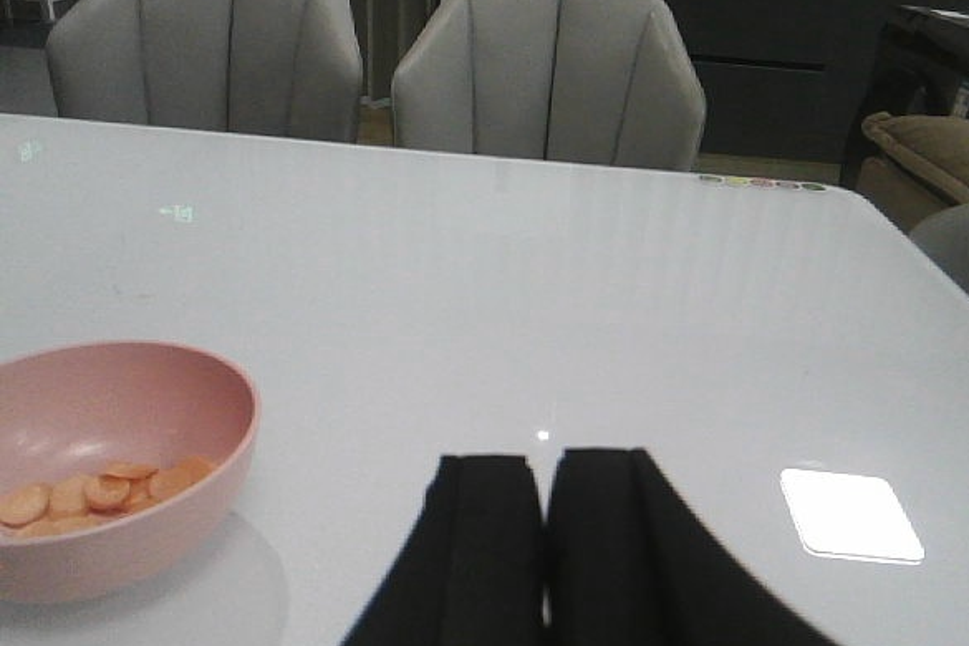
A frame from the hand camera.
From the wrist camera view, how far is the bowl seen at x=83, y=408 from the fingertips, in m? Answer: 0.331 metres
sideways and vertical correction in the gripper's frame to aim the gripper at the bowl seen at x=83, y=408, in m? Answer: left: 0.206 metres, down: 0.111 metres
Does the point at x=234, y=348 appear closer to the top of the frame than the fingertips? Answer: yes
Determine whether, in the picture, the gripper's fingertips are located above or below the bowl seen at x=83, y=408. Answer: below
